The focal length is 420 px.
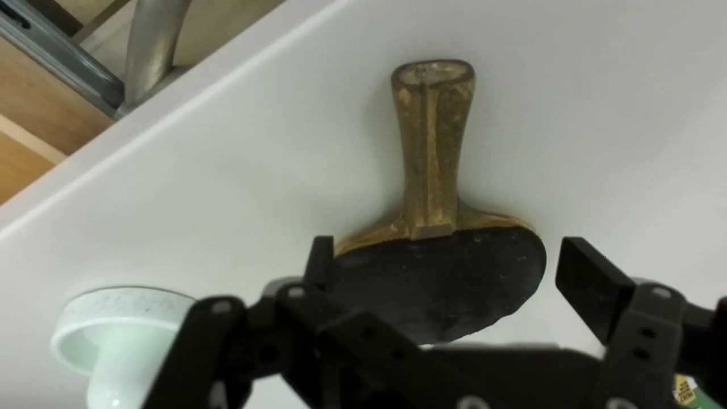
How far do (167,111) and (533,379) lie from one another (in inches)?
7.09

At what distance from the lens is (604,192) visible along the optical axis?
0.807 feet

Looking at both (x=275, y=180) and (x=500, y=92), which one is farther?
(x=275, y=180)

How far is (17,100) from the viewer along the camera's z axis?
0.338 meters

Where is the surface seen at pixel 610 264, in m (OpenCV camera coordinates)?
(0.078, 0.019, 0.133)

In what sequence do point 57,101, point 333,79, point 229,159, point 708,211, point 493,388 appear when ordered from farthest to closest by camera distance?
point 57,101, point 708,211, point 229,159, point 333,79, point 493,388

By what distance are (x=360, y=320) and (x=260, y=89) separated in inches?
4.78

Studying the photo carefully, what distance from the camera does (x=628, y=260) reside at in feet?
0.980

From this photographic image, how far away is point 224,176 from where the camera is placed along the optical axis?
20.9 centimetres

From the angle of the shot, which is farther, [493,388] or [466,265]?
[466,265]

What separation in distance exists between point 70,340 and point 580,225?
0.338 m

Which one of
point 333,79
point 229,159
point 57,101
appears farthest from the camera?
point 57,101

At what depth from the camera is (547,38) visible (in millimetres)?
177

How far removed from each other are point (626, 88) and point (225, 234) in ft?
0.722

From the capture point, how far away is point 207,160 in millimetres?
202

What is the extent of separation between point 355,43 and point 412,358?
0.429 feet

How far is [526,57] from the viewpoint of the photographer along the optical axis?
0.181 m

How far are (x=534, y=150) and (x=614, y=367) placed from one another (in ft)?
0.513

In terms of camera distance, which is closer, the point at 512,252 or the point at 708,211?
the point at 512,252

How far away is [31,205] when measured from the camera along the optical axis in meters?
0.215

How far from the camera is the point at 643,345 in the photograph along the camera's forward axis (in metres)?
0.087

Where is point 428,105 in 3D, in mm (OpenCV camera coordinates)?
(25, -42, 172)

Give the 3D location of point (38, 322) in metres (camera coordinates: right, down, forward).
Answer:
(-0.221, 0.079, 0.281)
